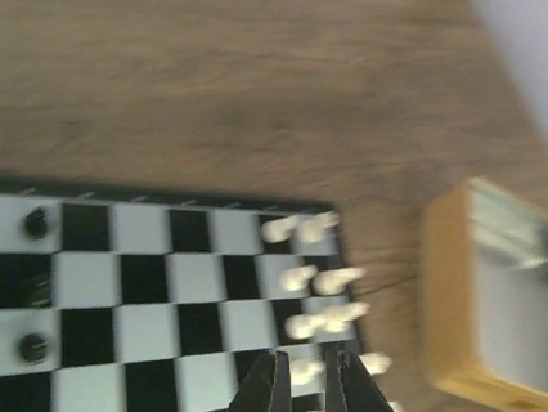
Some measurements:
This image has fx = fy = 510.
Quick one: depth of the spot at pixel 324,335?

about 350 millimetres

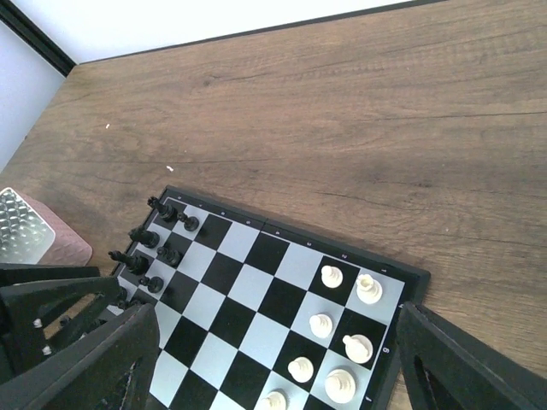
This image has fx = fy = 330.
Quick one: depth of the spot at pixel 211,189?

about 373 millimetres

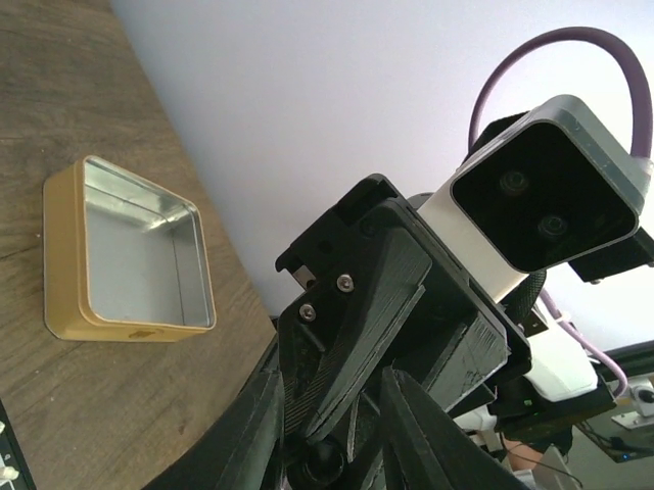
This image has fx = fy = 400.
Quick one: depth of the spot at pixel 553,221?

about 125 millimetres

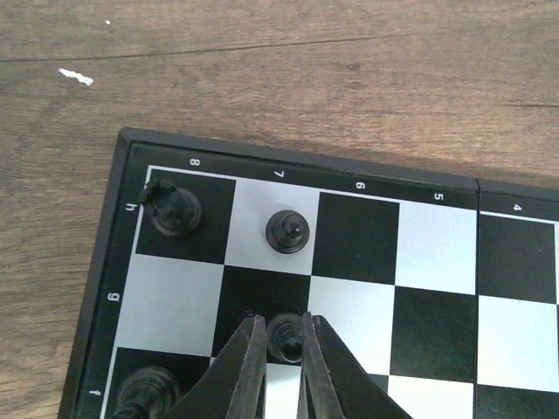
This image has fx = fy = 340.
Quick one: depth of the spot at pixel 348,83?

about 157 millimetres

